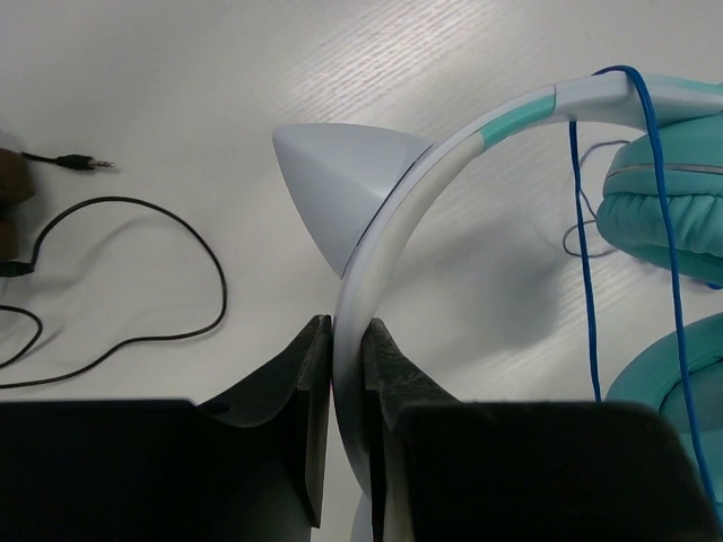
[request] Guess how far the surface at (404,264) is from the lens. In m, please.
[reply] Approximately 0.265 meters
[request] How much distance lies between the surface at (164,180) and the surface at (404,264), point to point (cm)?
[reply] Approximately 14.9 centimeters
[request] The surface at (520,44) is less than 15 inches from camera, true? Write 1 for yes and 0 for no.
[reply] 1
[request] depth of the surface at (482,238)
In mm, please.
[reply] Approximately 264 millimeters
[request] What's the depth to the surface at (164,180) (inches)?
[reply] Approximately 10.1 inches
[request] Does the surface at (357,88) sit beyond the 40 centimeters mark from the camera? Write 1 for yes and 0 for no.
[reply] 0
